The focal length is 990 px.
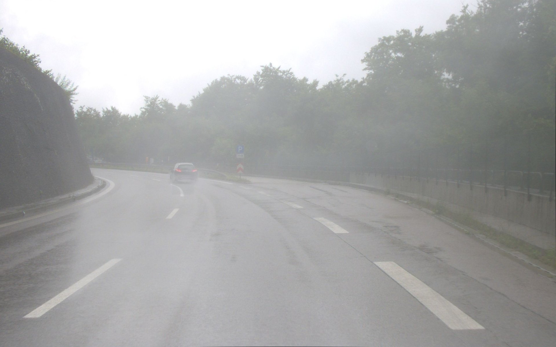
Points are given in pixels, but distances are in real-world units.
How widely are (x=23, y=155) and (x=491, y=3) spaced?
144 feet

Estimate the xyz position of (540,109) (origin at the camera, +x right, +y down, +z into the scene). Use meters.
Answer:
(11.80, -2.67, 44.24)

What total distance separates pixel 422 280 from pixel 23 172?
2475cm

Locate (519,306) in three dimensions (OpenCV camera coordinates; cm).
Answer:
(255, 142, 1038)

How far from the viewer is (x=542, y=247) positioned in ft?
52.8

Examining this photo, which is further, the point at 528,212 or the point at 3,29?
the point at 3,29

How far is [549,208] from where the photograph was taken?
18824 millimetres

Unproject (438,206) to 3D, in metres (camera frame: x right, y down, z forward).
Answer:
(5.29, 1.17, 32.36)

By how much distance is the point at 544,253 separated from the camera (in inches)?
595

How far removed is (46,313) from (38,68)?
1470 inches

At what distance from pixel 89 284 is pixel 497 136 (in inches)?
1772

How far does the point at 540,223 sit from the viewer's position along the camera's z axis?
64.6 feet

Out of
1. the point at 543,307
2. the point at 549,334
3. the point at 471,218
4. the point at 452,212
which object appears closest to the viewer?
the point at 549,334

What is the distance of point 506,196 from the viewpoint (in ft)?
79.2

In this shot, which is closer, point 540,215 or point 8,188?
point 540,215

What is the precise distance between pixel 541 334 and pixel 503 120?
49418 mm

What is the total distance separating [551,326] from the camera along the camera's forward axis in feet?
29.9

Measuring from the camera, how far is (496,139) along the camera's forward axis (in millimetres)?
53430

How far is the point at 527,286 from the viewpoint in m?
11.9

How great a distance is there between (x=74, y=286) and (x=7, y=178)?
21.2 metres

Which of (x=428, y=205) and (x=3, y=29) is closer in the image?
(x=428, y=205)

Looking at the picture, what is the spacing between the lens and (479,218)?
2275 cm

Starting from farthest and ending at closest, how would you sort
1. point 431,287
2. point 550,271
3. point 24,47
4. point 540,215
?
point 24,47, point 540,215, point 550,271, point 431,287
